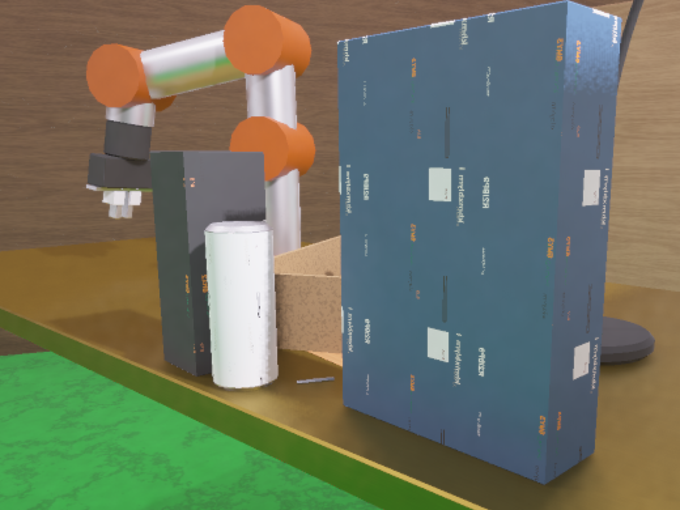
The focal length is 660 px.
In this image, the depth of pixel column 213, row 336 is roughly 54 centimeters.
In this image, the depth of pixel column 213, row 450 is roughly 205 centimeters.
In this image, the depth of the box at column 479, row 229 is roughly 38 centimeters.
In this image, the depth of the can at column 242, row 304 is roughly 52 centimeters.
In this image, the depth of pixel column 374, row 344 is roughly 46 centimeters.
